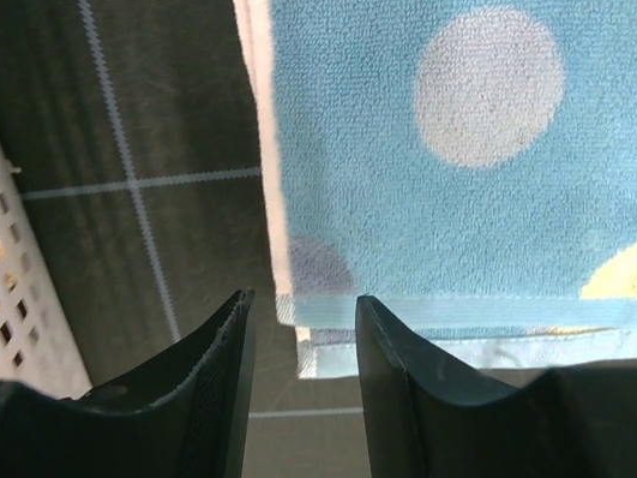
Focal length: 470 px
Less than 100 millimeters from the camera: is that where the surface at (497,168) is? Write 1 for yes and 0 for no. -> 0
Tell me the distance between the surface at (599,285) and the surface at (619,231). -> Approximately 21 millimeters
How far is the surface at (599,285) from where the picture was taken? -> Approximately 166 millimeters
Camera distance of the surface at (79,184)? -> Approximately 166 millimeters
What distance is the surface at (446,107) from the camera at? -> Approximately 144 millimeters
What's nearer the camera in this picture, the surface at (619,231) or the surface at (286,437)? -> The surface at (619,231)
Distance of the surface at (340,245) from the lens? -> Approximately 164 millimeters
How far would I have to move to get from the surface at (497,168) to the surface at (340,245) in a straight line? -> Approximately 57 millimeters
